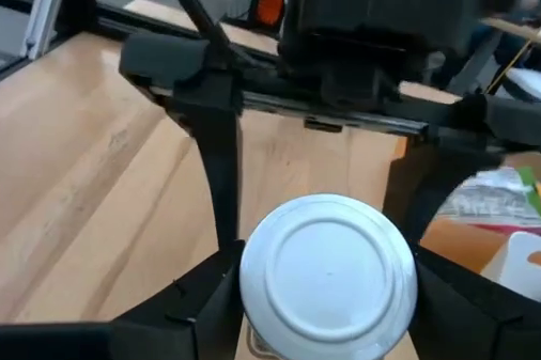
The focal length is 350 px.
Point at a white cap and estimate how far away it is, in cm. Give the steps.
Location: (329, 271)
Opposite edges: (241, 283), (416, 283)
Size in the image = 416 - 241 = 175 px
True size: about 4.4 cm
Distance from the camera = focal length * true size / size in the image = 350 * 4.4 / 175 = 8.8 cm
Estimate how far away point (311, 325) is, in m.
0.08
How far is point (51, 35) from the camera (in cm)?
46.8
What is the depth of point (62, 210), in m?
0.30
